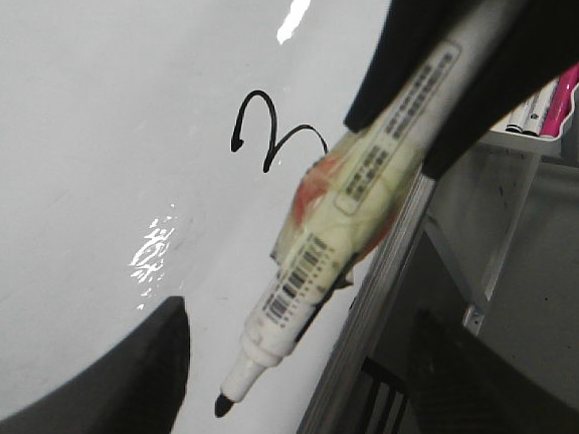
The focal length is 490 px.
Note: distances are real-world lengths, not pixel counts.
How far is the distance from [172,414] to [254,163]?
8.31 inches

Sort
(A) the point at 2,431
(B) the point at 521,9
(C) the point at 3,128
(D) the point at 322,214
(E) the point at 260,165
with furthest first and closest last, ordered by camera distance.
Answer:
(E) the point at 260,165
(C) the point at 3,128
(D) the point at 322,214
(B) the point at 521,9
(A) the point at 2,431

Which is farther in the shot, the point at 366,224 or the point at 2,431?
the point at 366,224

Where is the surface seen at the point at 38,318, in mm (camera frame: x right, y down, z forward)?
(-123, 50, 251)

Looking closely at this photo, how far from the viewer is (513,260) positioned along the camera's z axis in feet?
3.642

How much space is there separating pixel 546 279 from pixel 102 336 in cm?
102.9

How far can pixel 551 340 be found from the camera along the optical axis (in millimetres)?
1006

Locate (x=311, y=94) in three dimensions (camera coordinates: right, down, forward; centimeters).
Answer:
(1.4, -7.9, 31.7)

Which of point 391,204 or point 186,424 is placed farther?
point 186,424

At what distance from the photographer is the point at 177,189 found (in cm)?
28.0

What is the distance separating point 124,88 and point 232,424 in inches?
7.66

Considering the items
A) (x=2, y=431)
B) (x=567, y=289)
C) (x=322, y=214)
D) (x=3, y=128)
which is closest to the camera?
(x=2, y=431)

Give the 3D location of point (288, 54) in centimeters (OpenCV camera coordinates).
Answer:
(0.0, -10.4, 31.5)

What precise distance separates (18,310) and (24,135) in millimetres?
88

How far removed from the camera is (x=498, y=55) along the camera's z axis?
0.328 feet

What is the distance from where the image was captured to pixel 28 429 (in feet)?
0.210

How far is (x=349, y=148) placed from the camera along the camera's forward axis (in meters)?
0.120

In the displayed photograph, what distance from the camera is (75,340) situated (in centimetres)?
25.6

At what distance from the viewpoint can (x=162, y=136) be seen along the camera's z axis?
0.919ft

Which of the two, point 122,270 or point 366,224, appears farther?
point 122,270

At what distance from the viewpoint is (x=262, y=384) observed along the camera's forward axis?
0.945 ft

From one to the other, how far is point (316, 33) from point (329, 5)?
0.024 metres

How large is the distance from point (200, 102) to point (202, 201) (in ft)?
0.192
